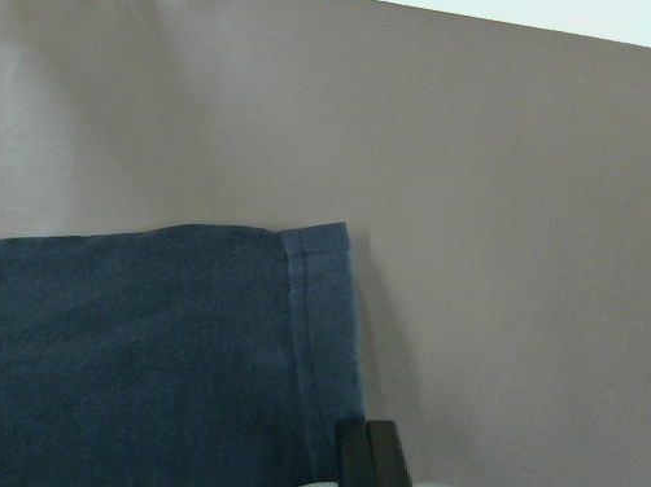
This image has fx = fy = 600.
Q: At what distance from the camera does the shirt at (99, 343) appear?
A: The shirt at (99, 343) lies at roughly 19.5 cm from the camera.
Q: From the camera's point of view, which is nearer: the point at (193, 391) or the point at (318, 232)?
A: Looking at the point at (193, 391) and the point at (318, 232), what sits nearer the lens is the point at (193, 391).
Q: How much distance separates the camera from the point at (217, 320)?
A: The distance between the lens and the point at (217, 320) is 20.1 cm.
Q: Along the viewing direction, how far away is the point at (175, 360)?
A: Relative to the camera, the point at (175, 360) sits at a depth of 19.3 cm.
